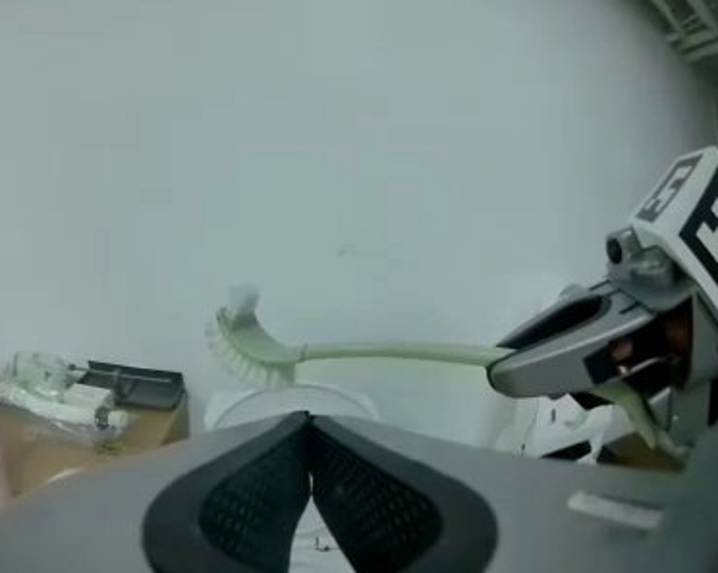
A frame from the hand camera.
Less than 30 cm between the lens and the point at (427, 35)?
Nope.
